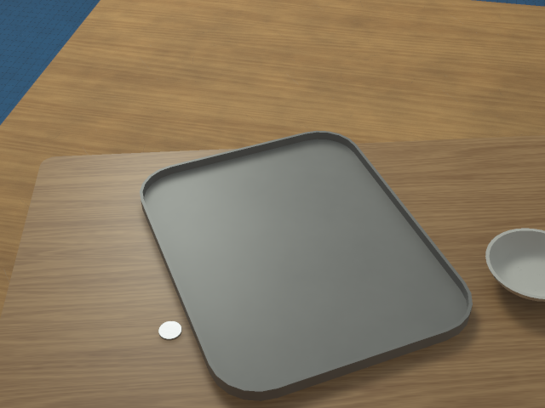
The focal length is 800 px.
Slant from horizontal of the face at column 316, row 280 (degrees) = 0
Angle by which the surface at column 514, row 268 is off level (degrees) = 0
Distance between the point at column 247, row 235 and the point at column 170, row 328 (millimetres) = 120
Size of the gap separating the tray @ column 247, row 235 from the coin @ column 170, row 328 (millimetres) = 7
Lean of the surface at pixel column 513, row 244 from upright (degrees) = 42
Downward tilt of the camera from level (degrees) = 41
